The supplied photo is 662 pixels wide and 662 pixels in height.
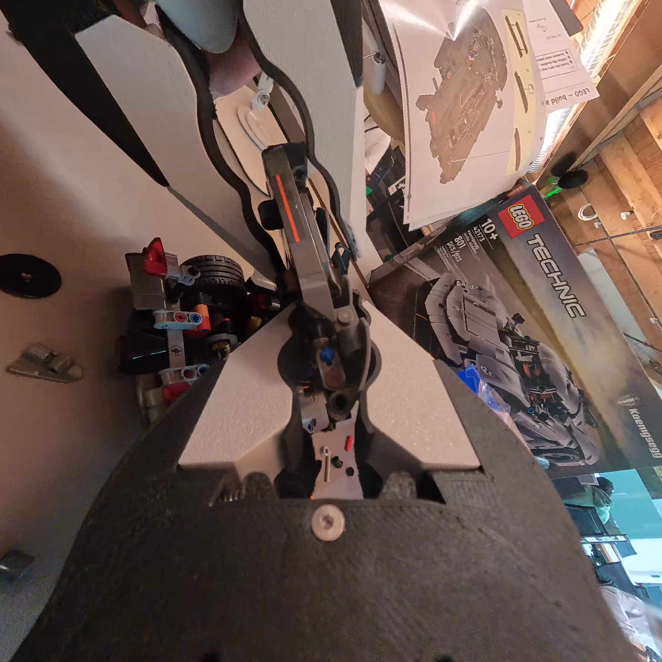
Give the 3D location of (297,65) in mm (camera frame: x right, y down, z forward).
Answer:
(-11, -85, 89)

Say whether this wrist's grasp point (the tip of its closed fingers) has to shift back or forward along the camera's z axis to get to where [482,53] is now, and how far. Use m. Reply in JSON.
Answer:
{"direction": "forward", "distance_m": 0.131}

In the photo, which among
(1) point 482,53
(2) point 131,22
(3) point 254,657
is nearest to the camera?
(3) point 254,657

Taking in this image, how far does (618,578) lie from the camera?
8.240 ft

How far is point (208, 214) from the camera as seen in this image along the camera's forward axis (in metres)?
0.109

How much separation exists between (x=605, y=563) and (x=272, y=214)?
4200mm

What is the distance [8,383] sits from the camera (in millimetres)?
116

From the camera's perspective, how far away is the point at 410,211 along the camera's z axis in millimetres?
311

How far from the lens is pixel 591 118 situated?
2.715m

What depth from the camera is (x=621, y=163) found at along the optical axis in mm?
4022

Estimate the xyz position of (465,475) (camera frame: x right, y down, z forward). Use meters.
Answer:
(0.030, 0.032, 0.061)

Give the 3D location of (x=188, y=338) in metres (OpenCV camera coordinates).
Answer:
(-0.083, 0.005, 0.161)

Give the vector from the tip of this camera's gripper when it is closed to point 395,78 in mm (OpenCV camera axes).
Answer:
(62, -229, 116)

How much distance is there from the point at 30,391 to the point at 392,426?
15.3 centimetres

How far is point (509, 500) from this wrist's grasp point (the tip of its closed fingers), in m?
0.114

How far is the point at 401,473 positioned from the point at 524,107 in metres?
0.436

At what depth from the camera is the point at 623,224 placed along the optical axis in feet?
15.573

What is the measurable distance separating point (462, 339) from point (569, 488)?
3516 mm

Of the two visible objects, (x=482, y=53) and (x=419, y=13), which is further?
(x=482, y=53)

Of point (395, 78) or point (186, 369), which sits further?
point (395, 78)

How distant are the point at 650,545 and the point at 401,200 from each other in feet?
19.294

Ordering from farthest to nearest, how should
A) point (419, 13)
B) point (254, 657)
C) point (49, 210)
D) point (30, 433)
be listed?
1. point (419, 13)
2. point (49, 210)
3. point (30, 433)
4. point (254, 657)

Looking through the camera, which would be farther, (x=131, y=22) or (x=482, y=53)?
(x=482, y=53)

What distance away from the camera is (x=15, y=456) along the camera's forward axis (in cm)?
10.9

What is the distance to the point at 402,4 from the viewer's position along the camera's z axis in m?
0.256

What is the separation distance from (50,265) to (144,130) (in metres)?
0.102

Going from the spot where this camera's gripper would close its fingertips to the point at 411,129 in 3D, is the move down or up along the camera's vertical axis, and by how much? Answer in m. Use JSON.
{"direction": "up", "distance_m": 0.182}
